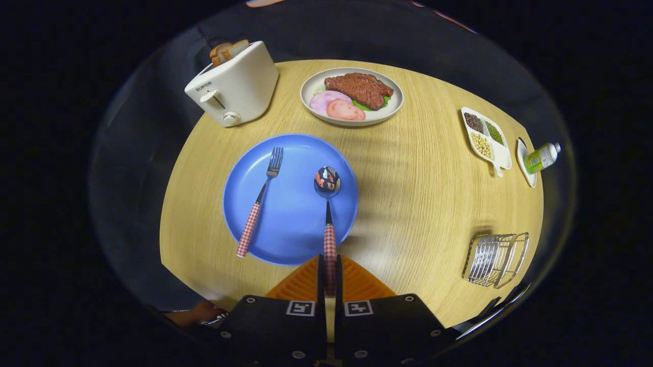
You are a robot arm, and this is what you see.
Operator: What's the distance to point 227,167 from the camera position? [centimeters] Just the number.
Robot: 28.8
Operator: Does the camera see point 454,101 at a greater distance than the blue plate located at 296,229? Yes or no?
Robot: yes
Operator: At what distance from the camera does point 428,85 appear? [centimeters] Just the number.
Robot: 30.2
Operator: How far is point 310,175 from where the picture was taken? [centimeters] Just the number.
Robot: 25.4
